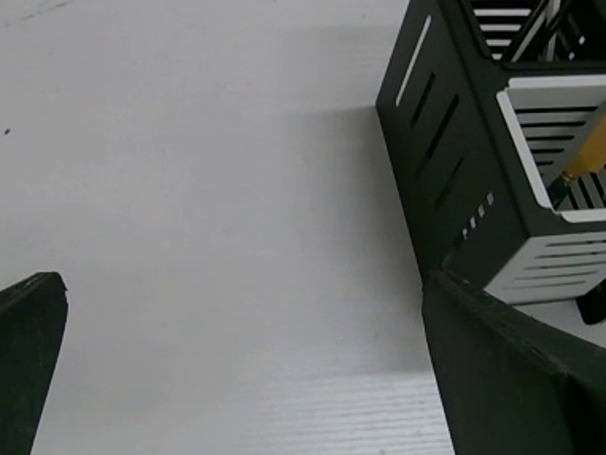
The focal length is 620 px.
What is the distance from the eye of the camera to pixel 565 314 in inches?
16.02

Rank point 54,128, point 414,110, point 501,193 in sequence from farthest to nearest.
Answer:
point 54,128
point 414,110
point 501,193

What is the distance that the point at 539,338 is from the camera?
100 mm

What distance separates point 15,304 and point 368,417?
0.27 metres

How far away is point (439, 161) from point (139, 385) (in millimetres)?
214

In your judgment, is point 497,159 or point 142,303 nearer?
point 497,159

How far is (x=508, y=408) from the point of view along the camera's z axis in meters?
0.10

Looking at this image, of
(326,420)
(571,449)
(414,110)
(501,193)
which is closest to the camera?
(571,449)

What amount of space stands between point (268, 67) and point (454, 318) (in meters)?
0.39

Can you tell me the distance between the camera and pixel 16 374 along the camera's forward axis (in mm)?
117

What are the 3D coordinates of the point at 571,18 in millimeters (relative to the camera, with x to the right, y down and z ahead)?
(160, -125, 377)

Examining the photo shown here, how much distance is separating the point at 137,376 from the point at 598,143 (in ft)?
0.92

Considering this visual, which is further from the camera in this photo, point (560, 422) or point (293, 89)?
point (293, 89)

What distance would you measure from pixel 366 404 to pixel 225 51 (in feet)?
0.94

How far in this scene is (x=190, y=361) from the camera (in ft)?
1.18

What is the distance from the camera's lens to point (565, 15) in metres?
0.37

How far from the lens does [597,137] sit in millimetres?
336

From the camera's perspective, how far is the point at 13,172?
0.41 meters

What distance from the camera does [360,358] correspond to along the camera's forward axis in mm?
374

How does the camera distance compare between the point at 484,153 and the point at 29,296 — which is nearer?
the point at 29,296

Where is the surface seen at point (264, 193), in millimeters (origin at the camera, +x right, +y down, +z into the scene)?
(-26, -23, 424)

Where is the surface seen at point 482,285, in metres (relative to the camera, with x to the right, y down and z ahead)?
(0.091, 0.030, 0.324)

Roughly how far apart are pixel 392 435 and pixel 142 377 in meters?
0.14
